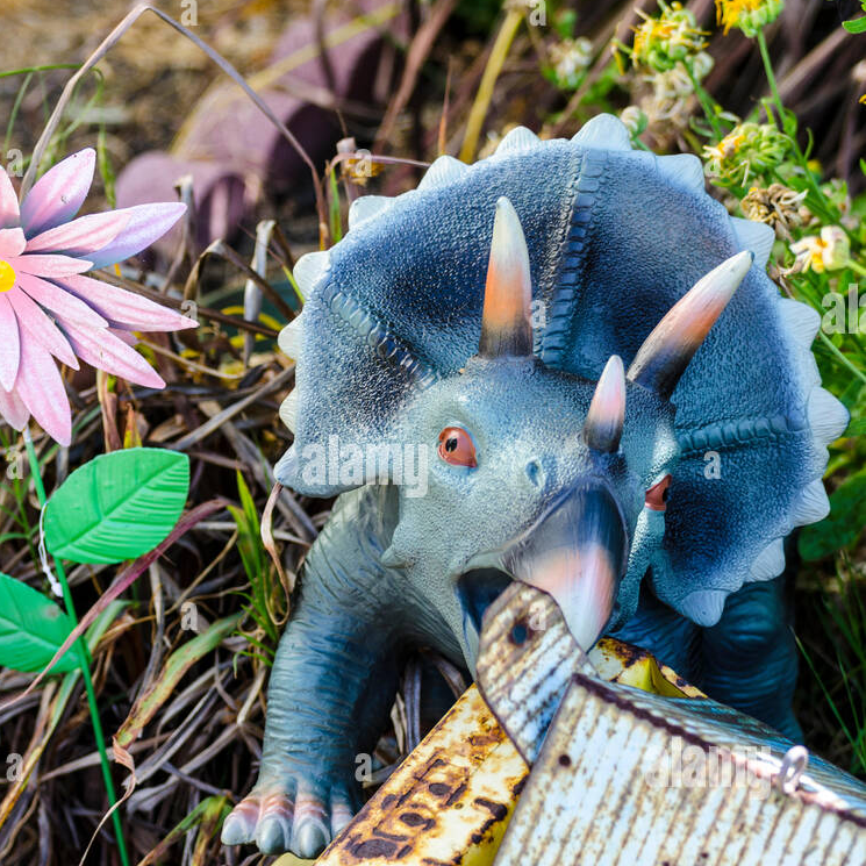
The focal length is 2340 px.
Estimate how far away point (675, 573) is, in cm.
91.1
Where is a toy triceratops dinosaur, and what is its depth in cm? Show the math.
Pixel: (535, 441)
Endpoints: (237, 841), (716, 208)
Size in pixels = √((716 - 237)² + (841 - 208)²) = 794 px
Real size ≈ 29.8 cm
Distance = focal length · real size / size in pixels = 2340 · 29.8 / 794 = 87.8 cm
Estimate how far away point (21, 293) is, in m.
0.844
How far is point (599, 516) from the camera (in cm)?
80.2
